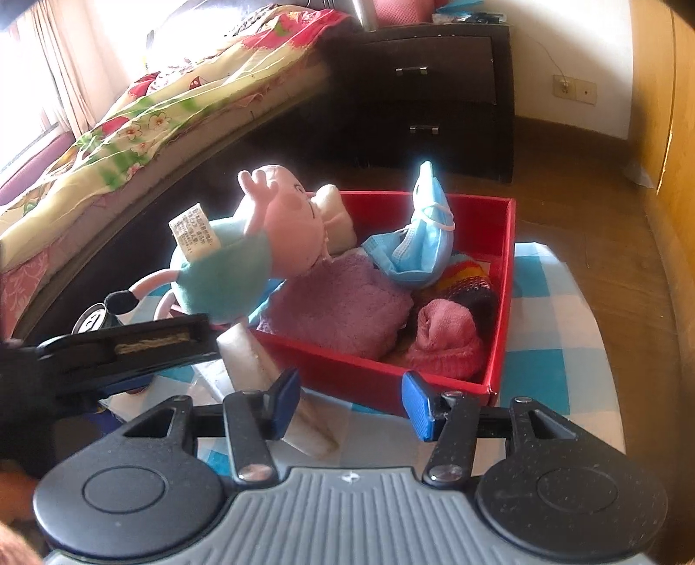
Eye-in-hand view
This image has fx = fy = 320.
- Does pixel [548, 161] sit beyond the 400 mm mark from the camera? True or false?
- True.
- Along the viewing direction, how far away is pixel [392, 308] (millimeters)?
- Roughly 252 mm.
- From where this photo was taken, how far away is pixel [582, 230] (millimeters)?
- Roughly 659 mm.
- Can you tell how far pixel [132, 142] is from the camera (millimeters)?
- Roughly 470 mm.
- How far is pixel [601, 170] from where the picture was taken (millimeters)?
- Roughly 825 mm.
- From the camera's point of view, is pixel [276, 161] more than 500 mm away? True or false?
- True.
